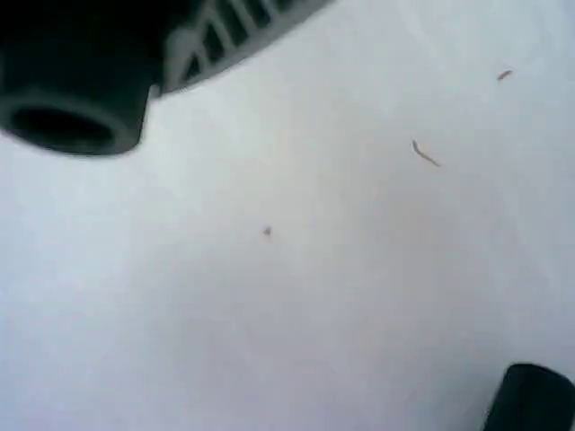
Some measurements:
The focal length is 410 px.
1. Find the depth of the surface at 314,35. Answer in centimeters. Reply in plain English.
Roughly 18.5 cm from the viewpoint.
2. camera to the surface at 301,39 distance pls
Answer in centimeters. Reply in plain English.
Roughly 18.6 cm.
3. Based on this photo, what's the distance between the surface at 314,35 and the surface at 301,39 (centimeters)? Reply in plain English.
That's roughly 0.6 cm.
